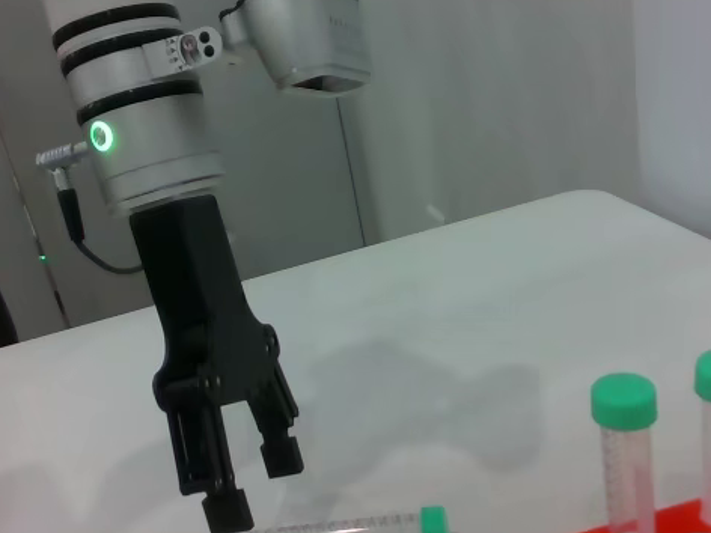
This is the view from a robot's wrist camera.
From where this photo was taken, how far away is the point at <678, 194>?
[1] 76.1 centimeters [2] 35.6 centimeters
[1]

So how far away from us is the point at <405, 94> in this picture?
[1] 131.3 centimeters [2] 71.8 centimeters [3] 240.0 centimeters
[1]

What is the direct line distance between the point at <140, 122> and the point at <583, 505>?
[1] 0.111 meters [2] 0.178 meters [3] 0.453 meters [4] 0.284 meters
[4]

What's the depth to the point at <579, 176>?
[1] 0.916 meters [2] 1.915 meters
[1]

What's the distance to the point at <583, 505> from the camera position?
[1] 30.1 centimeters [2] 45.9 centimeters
[2]

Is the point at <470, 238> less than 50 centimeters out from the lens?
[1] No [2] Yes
[1]

